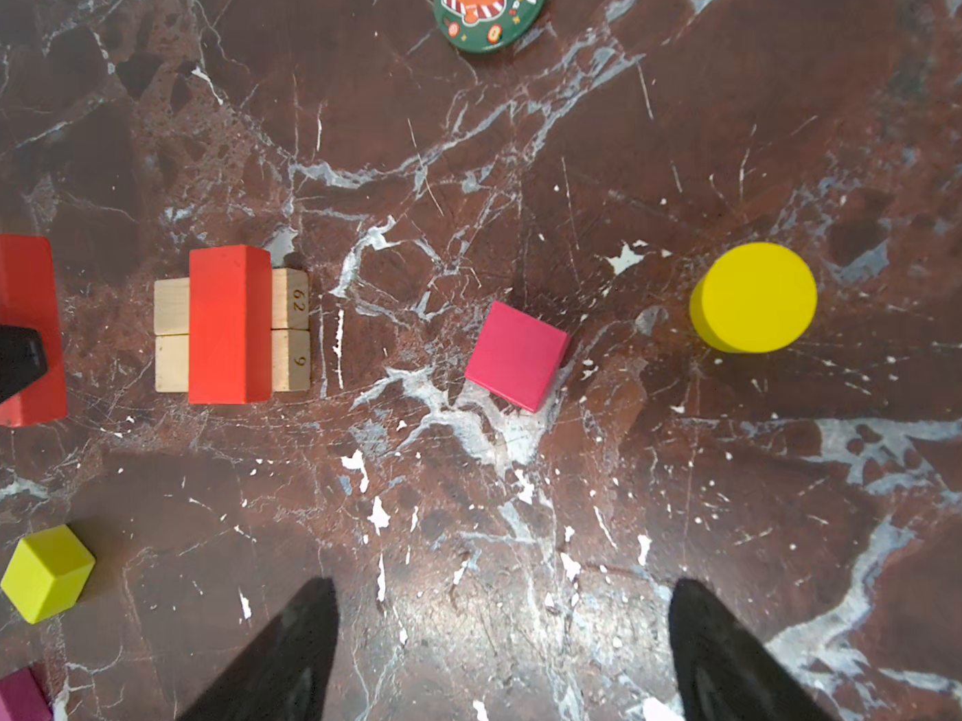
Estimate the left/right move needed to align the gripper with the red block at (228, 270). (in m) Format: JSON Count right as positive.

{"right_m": -0.107}

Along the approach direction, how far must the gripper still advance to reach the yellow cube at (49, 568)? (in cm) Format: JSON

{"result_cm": 9.7}

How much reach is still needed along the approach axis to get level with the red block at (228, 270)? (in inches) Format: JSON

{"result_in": 4.8}

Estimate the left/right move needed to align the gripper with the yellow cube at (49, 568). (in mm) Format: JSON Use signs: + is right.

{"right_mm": -219}

